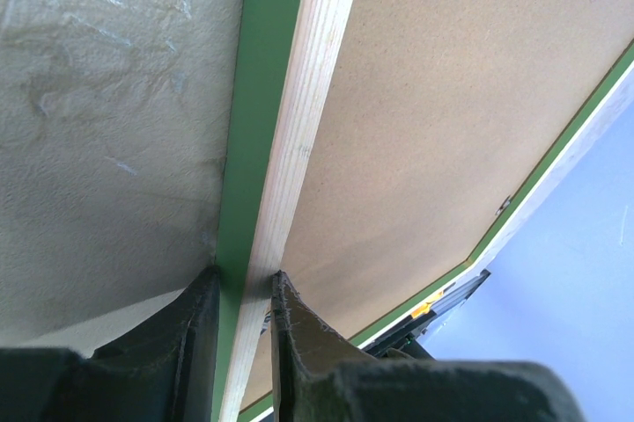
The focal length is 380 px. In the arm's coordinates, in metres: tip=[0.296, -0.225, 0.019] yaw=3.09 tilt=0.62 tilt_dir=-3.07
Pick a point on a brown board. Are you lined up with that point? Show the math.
Brown board: at (467, 78)
Going straight down, the gripper lands at: (235, 263)
Gap right in the image ≈ 0.118 m
Gap up in the image ≈ 0.051 m
Image right, in the arm's axes = (cos(yaw), sin(yaw)) = (cos(3.09), sin(3.09)) = (-0.999, 0.052)
Image up, in the arm's axes = (-sin(yaw), cos(yaw)) = (-0.052, -0.999)
Move = gap right × image right + gap up × image up = 0.118 × (-0.999, 0.052) + 0.051 × (-0.052, -0.999) = (-0.121, -0.045) m
Goal = tip + move = (0.296, -0.225) + (-0.121, -0.045) = (0.175, -0.270) m
Distance to move = √((-0.121)² + (-0.045)²) = 0.129 m
Lined up (within 0.02 m)? 0.129 ≥ 0.02, so no
